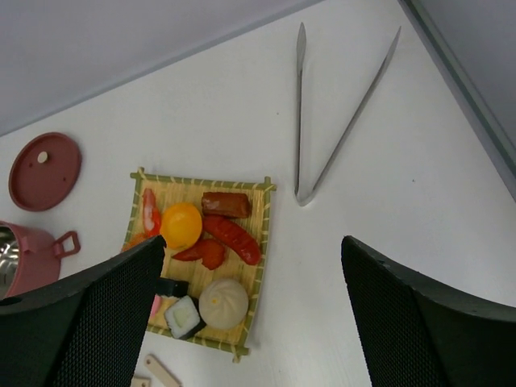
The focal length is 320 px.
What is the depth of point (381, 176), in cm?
39.8
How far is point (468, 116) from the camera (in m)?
0.395
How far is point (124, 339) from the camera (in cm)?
10.2
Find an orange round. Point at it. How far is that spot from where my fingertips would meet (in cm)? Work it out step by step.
Where the fingertips would meet: pixel (249, 239), depth: about 14.9 cm
Orange round: pixel (181, 221), depth: about 41.5 cm
Ahead = object depth - fingertip depth = 41.5 - 14.9 = 26.6 cm
Right of the fingertips: about -9.6 cm
Down from the fingertips: about 1.3 cm
Straight-line distance = sqrt(ahead^2 + right^2 + down^2) = sqrt(26.6^2 + (-9.6)^2 + 1.3^2) = 28.3 cm
